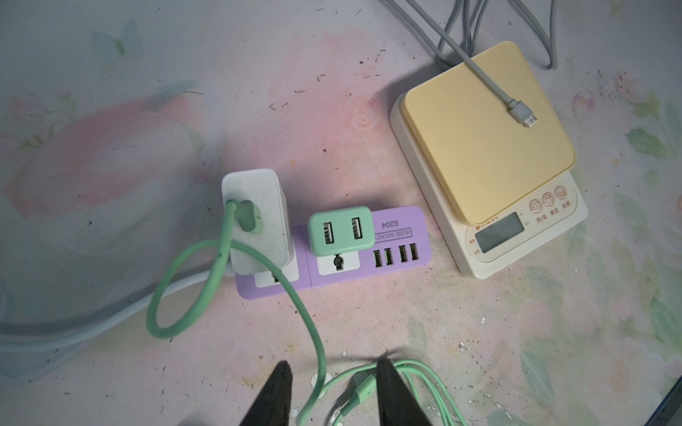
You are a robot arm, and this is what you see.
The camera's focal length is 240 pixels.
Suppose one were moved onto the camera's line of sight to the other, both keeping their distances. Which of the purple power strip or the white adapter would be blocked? the purple power strip
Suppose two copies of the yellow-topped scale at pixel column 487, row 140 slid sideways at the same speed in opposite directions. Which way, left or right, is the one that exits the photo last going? left
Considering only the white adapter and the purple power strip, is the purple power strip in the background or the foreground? the background
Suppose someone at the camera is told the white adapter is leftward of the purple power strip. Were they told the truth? yes
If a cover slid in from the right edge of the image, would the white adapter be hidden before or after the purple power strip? after
